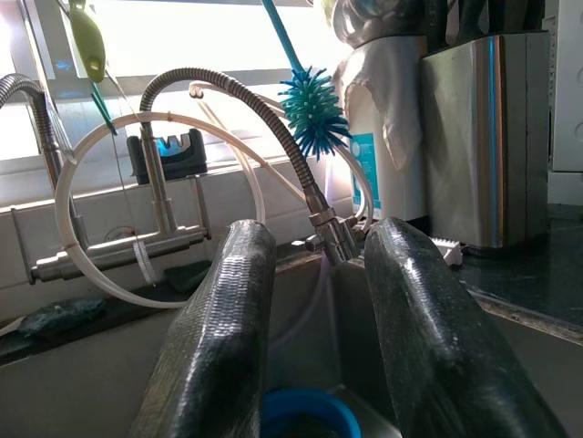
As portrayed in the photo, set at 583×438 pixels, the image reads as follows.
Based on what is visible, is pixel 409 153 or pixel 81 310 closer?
pixel 81 310

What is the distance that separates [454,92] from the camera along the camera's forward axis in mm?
391

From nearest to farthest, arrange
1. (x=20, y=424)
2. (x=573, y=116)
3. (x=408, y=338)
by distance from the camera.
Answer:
(x=408, y=338) < (x=20, y=424) < (x=573, y=116)

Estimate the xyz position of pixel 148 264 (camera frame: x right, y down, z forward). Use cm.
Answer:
(-15.4, 4.6, 37.4)

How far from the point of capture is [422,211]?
0.46 meters

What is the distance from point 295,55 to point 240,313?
354 millimetres

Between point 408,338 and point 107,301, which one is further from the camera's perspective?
point 107,301

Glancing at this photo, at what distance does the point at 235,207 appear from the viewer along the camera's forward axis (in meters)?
0.48

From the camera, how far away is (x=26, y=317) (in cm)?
36.7

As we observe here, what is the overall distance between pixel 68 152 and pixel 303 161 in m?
0.23

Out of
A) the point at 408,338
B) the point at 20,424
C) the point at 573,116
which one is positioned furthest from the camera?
the point at 573,116

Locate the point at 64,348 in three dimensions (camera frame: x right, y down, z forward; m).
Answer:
(-0.229, 0.126, 0.353)

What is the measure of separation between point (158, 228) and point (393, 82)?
0.32 m

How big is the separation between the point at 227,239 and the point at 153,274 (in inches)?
12.61

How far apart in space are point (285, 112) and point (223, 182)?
15.8 centimetres

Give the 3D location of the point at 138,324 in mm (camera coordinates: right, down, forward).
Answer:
(-170, 112, 387)

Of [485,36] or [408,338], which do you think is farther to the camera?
[485,36]

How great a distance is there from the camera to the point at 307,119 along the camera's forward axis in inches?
13.48

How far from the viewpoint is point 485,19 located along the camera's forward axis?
0.41 meters

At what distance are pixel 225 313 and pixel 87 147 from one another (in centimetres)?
38.0

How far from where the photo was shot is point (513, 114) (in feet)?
1.21

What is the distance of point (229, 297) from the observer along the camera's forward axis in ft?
0.21

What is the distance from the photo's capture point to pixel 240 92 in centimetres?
34.0
